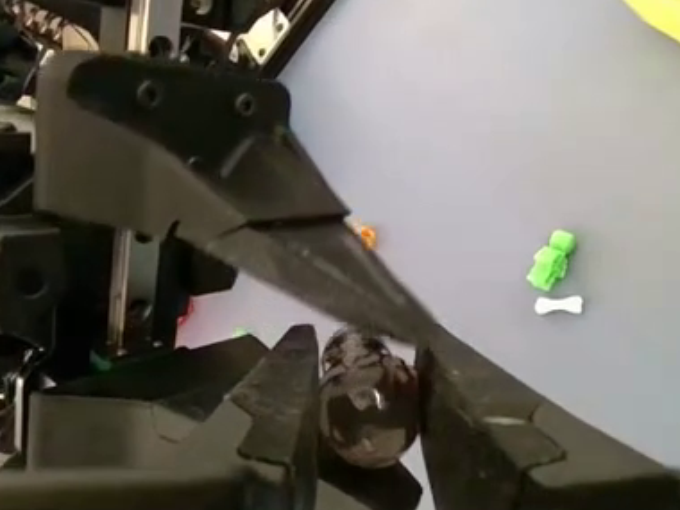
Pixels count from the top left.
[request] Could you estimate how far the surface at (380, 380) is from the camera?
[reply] 0.099 m
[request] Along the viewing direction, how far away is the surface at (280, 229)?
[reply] 0.106 m
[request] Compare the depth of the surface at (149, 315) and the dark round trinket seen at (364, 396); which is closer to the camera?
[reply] the dark round trinket seen at (364, 396)
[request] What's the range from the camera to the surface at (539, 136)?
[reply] 0.369 m
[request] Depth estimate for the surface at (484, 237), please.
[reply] 0.379 m
